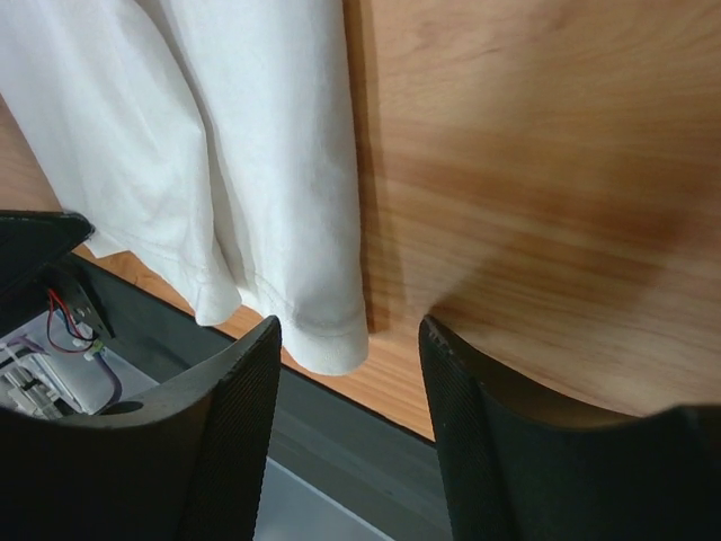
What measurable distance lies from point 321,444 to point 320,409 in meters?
0.038

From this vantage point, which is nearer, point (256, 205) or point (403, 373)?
point (256, 205)

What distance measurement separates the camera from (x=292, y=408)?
251 mm

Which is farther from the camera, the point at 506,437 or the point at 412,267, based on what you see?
the point at 412,267

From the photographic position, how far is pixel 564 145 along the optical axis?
0.092 m

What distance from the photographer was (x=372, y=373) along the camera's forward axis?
0.186 metres

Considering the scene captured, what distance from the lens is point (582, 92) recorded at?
0.085 meters

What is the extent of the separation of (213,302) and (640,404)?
16.3cm

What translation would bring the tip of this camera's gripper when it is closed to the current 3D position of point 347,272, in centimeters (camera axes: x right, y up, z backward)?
(-0.2, 1.9, 0.6)

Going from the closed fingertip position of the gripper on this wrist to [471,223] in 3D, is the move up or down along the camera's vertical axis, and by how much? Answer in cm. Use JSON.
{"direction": "up", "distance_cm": 3.2}

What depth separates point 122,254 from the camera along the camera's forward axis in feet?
0.906

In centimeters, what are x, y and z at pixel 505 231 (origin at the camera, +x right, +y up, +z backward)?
(3.8, 0.9, -11.2)

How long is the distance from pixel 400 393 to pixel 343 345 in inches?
1.62

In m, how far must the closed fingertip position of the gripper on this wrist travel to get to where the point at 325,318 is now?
0.010

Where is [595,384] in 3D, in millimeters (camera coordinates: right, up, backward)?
(68, -33, -122)

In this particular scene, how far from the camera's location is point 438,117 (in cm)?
10.5

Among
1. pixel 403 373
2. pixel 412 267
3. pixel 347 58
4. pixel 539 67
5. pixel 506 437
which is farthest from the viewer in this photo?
pixel 403 373

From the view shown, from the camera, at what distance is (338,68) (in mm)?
109

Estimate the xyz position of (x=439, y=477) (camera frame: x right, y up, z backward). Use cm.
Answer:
(3.8, -9.5, -19.7)

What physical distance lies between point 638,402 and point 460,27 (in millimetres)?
106

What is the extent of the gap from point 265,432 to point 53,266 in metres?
0.329

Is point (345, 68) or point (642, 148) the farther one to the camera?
point (345, 68)

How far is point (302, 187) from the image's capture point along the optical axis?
130 millimetres

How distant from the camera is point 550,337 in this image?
12.2 centimetres

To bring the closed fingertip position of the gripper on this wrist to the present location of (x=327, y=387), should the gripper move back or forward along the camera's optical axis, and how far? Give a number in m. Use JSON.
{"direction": "forward", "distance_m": 0.067}

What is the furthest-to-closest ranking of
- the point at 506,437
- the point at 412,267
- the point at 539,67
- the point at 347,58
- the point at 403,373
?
1. the point at 403,373
2. the point at 412,267
3. the point at 347,58
4. the point at 539,67
5. the point at 506,437

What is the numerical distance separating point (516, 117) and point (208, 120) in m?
0.101
